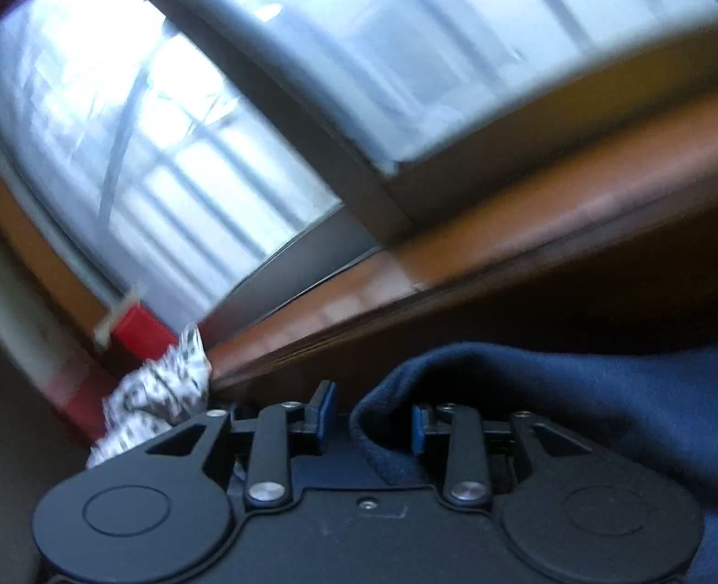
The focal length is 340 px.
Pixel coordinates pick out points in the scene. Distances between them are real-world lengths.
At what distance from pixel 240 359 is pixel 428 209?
0.26 metres

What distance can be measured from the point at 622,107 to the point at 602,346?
0.16 metres

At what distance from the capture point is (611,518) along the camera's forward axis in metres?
0.04

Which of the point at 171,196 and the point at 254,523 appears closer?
the point at 254,523

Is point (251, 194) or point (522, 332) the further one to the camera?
point (251, 194)

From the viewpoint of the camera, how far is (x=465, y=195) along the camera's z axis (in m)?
0.23

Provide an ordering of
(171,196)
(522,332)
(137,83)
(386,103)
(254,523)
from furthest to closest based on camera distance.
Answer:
(171,196), (137,83), (386,103), (522,332), (254,523)

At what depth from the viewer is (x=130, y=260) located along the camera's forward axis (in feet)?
2.12

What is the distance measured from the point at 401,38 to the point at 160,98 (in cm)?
36.4

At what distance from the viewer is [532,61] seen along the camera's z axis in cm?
19.8

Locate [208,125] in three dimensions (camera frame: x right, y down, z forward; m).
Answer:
(-0.207, -0.229, 0.394)

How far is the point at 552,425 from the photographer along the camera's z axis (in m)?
0.08

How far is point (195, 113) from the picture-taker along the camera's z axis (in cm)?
38.4

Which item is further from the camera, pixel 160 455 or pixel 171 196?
pixel 171 196

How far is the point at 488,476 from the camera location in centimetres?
6.0

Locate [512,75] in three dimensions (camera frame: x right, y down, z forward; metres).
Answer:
(0.121, -0.175, 0.211)

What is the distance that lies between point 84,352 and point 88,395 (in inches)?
4.20

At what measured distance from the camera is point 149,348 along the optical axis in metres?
0.56

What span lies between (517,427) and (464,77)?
0.27 m

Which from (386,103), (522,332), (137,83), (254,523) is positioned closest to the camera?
(254,523)

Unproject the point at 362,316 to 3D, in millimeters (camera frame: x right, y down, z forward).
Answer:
(2, 16, 220)

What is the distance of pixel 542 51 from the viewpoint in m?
0.19

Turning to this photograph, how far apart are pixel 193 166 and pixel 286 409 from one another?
48.4cm
